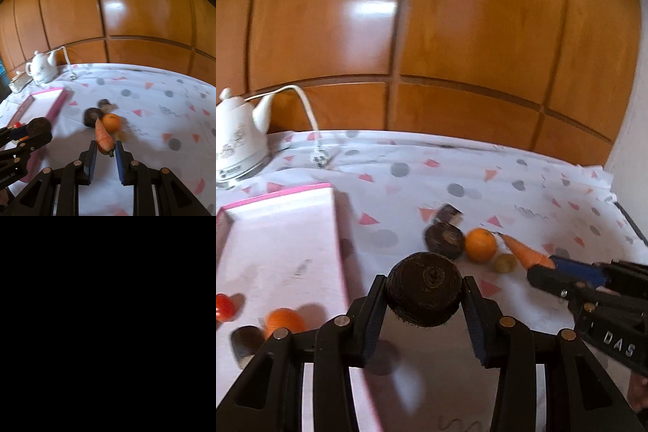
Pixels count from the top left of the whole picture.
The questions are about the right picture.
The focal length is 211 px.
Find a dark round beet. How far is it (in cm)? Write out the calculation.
Location: (424, 289)
Endpoints: (386, 279), (460, 298)
Size in the image = sqrt((460 - 386)^2 + (298 - 279)^2) = 76 px
Real size ≈ 4.0 cm
Distance from the camera = focal length * real size / size in the image = 211 * 4.0 / 76 = 11.1 cm
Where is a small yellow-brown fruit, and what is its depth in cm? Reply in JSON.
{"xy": [505, 262], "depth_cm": 22.3}
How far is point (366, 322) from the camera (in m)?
0.08
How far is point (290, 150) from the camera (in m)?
0.39
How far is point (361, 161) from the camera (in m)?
0.37
